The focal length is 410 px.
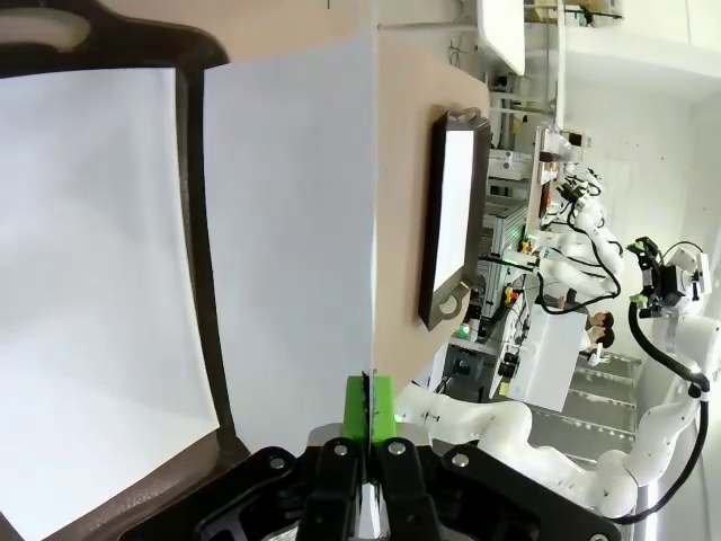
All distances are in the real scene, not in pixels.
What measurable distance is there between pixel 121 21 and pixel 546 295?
2.633 metres

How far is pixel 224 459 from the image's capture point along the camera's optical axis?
35.3 centimetres

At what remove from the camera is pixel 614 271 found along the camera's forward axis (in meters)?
1.964

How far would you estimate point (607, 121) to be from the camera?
398.7 cm

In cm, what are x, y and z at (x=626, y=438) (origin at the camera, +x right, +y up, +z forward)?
(336.2, -203.6, 396.3)

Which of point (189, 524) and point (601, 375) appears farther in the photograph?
point (601, 375)

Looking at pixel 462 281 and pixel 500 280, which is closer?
pixel 462 281

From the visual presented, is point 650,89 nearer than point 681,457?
No

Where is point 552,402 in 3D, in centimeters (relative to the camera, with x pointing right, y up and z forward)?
(123.6, -80.5, 226.7)

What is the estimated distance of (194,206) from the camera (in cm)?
27.3

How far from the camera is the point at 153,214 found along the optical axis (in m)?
0.249

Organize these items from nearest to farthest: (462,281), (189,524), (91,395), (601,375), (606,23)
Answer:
(189,524) < (91,395) < (462,281) < (606,23) < (601,375)

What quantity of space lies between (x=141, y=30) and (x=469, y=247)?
80.8 cm

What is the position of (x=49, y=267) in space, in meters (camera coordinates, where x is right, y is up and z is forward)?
(-0.179, 0.004, 0.190)

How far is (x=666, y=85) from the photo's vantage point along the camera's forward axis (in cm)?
305.2

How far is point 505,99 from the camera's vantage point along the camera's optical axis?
3.846 m

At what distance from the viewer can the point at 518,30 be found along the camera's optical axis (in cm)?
110.7

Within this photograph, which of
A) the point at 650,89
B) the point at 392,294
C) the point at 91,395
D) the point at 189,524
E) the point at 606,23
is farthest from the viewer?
the point at 650,89

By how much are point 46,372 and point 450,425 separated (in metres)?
0.892

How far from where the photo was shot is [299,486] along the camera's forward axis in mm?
94

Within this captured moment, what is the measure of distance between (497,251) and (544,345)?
28.20 inches

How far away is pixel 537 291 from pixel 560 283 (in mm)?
162

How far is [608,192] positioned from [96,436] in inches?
210.56
